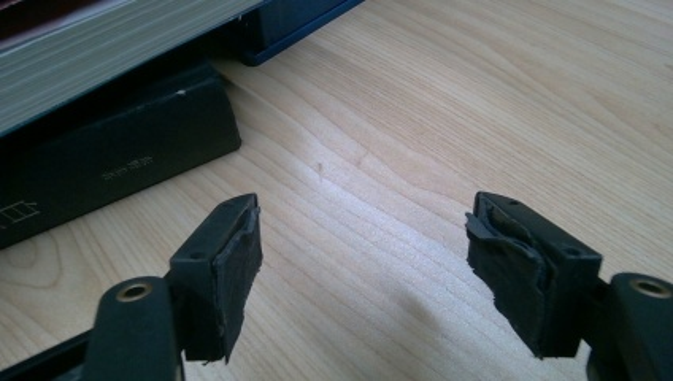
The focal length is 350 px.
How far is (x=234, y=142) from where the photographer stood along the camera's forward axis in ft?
0.496

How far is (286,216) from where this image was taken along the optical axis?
0.141 meters

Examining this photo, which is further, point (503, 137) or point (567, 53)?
point (567, 53)

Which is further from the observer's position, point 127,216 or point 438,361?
point 127,216

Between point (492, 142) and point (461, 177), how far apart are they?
0.093 ft

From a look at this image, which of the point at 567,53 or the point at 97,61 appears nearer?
the point at 97,61

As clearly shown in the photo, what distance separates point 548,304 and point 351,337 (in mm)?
68

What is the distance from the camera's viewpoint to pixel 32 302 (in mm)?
121

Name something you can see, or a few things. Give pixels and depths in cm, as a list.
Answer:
- dark book [102, 167]: 12.5 cm

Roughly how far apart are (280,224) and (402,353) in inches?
2.56

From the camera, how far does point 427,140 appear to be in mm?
165

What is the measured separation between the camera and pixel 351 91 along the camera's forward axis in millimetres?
181

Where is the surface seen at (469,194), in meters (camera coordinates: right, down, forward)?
(0.058, 0.002, 0.149)

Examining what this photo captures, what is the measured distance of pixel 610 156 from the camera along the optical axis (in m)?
0.162

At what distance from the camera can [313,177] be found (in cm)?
15.2

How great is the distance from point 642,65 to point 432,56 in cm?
12.1

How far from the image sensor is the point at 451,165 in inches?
6.19

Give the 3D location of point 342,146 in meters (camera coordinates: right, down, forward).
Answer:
(0.003, -0.020, 0.161)
